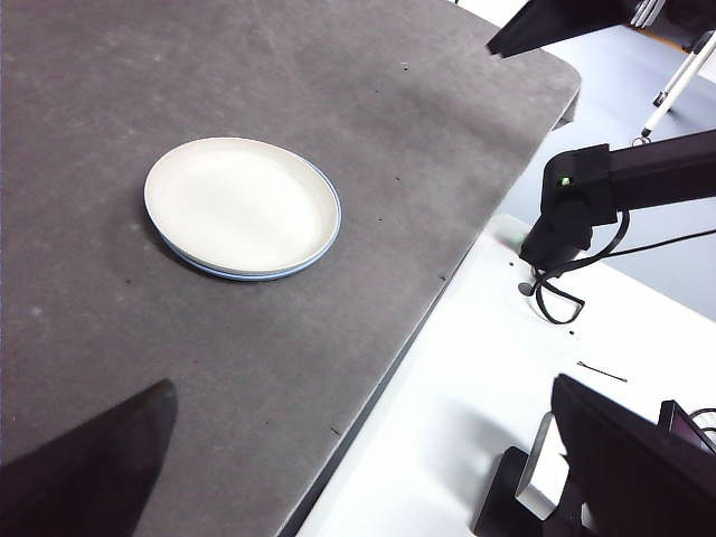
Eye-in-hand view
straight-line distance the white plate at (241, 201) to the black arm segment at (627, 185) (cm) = 41
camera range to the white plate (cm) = 58
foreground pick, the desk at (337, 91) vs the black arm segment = black arm segment
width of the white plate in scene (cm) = 20
